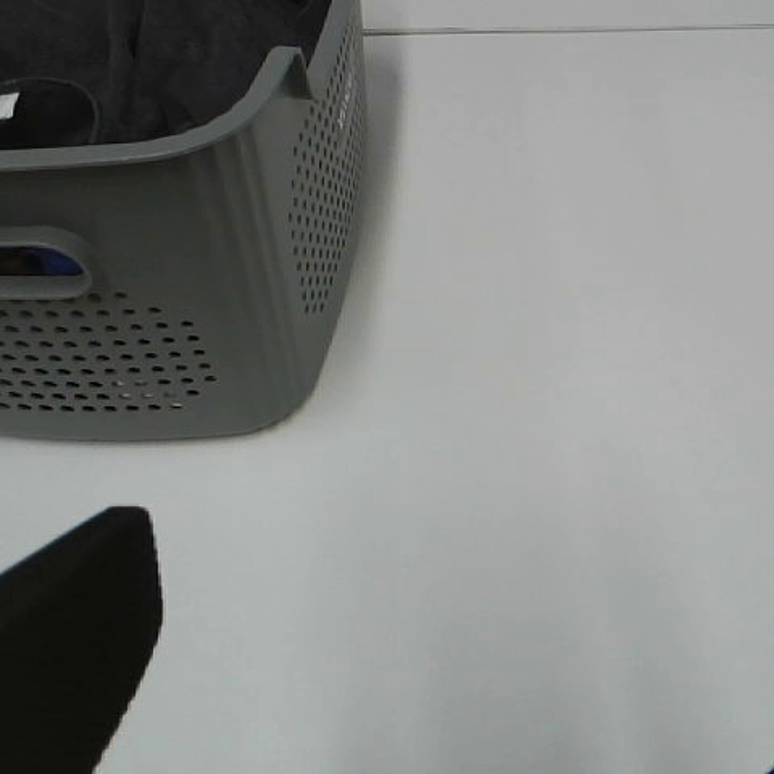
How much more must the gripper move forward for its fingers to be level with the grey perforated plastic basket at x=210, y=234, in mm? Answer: Estimated 205 mm.
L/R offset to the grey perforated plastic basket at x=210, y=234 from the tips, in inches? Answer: 3.9 in to the left, more or less.
